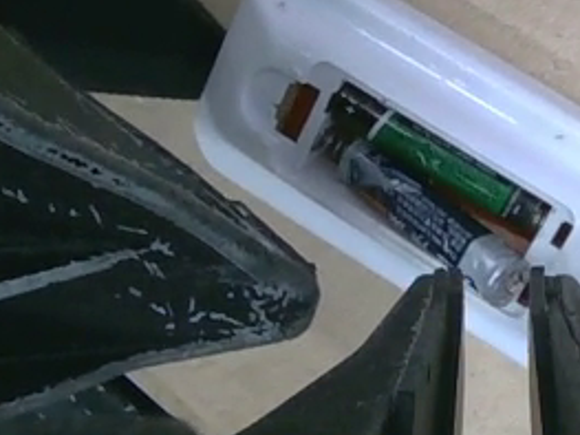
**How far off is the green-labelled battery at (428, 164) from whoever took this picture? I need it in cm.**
about 17.7 centimeters

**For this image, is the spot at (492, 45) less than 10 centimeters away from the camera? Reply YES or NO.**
NO

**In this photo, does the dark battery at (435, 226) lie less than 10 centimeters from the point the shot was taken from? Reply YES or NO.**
NO

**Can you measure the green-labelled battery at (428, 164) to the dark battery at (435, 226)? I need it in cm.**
about 1.2 centimeters

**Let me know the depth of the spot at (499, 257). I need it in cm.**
about 17.4 centimeters

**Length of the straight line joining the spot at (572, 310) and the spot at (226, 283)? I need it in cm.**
about 5.3 centimeters

